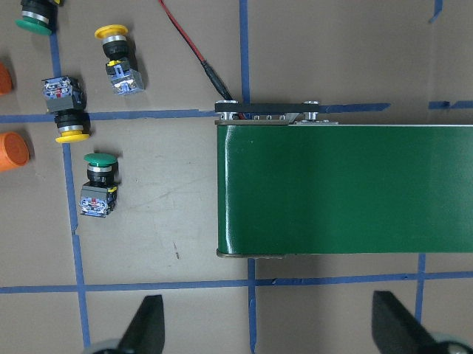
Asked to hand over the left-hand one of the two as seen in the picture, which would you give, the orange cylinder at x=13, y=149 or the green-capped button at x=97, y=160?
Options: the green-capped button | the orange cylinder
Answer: the orange cylinder
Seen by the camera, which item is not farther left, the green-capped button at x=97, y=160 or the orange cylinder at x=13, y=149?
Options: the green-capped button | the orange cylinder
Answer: the green-capped button
